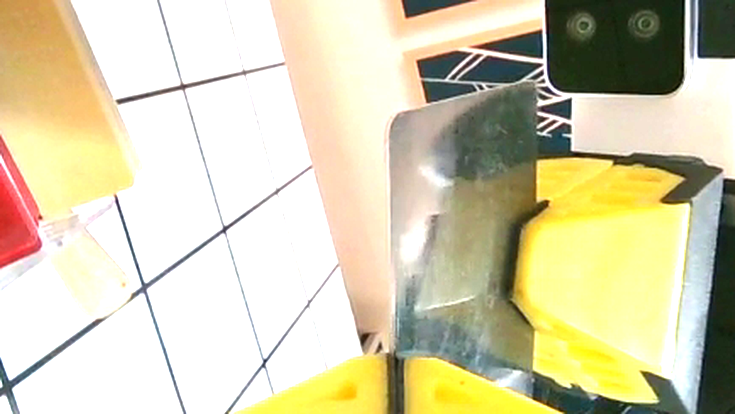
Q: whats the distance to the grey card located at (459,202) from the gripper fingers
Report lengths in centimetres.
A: 3.2
